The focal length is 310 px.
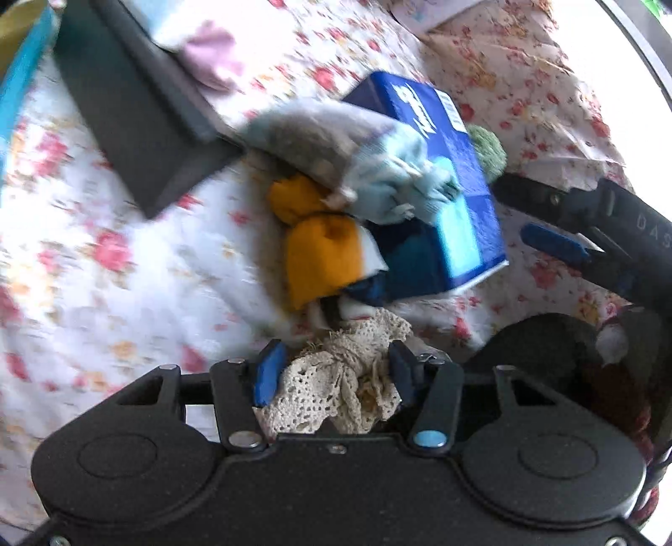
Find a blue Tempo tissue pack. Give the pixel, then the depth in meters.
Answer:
(474, 218), 0.209 meters

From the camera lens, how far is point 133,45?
8.8 cm

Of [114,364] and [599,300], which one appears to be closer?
[114,364]

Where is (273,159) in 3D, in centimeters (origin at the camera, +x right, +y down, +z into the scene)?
(-4.3, -7.4, 19.2)

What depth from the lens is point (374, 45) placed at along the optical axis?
0.278 meters

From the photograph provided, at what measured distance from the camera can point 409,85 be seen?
0.197 m

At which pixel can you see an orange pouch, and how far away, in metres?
[324, 256], 0.154 metres

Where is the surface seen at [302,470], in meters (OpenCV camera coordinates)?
(-0.007, 0.039, 0.052)

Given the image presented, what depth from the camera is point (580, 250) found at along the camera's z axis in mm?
169

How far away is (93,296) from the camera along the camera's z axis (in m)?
0.123

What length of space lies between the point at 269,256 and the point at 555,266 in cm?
26.3

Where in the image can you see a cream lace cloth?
(336, 391)

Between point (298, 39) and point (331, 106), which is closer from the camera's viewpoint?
point (331, 106)

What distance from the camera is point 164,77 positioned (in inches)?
3.81

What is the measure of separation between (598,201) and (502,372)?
0.252 feet

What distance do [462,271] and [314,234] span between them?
0.100 meters

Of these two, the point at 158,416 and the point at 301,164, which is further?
the point at 301,164

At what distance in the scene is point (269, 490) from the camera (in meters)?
0.047

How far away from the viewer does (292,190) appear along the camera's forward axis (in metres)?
0.164

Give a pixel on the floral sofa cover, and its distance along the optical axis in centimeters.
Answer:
(105, 252), 12.9 centimeters

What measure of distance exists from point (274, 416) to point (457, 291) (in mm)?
133
